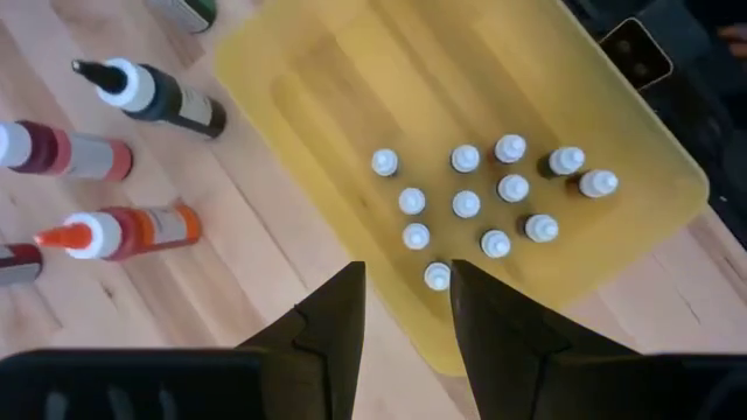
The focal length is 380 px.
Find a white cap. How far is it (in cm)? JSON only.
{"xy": [511, 188], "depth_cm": 23.9}
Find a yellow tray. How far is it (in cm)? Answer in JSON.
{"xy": [416, 76], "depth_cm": 28.5}
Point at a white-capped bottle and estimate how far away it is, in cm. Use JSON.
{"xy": [509, 151], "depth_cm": 23.8}
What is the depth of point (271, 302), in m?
0.30
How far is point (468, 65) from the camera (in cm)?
28.0
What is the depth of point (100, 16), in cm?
31.5
